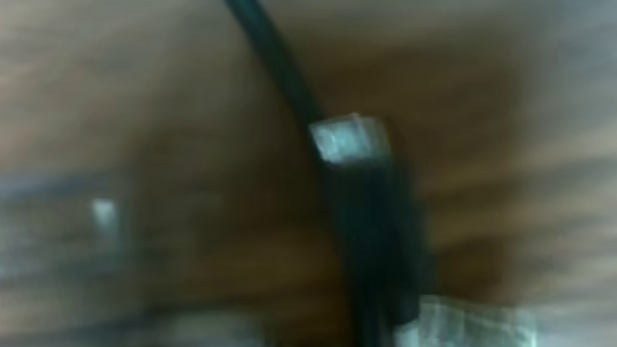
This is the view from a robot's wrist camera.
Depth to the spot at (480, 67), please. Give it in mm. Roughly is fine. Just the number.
85
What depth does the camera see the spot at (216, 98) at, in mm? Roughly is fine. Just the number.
91
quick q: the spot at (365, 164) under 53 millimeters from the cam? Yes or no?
no
